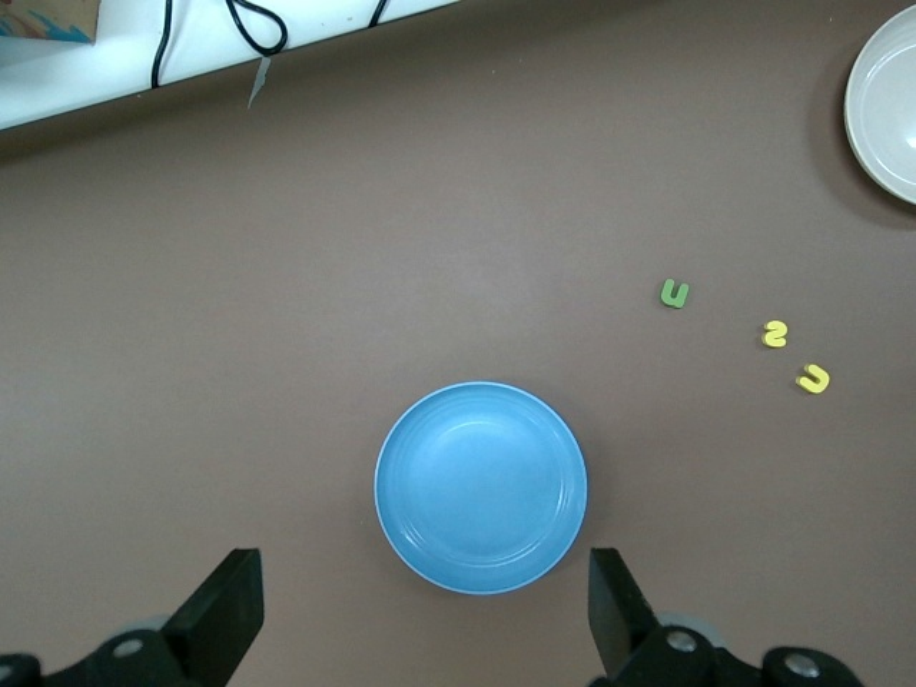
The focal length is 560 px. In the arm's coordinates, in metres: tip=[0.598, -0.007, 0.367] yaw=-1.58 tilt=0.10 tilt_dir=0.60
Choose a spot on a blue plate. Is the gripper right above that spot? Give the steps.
Blue plate: pixel (481, 483)
Going straight down, the gripper lands at: (474, 411)
Error right in the picture ≈ 0.007 m
Error up in the picture ≈ -0.069 m
Picture right, in the arm's axes = (cos(yaw), sin(yaw)) = (cos(-1.58), sin(-1.58)) = (-0.009, -1.000)
Picture up, in the arm's axes = (-sin(yaw), cos(yaw)) = (1.000, -0.009)
Move = error right * picture right + error up * picture up = 0.007 * (-0.009, -1.000) + (-0.069) * (1.000, -0.009) = (-0.069, -0.006) m
Goal = tip + move = (0.598, -0.007) + (-0.069, -0.006) = (0.529, -0.013) m
Length of the move = sqrt((-0.069)^2 + (-0.006)^2) = 0.069 m
Lined up (within 0.02 m)? 0.069 >= 0.02, so no
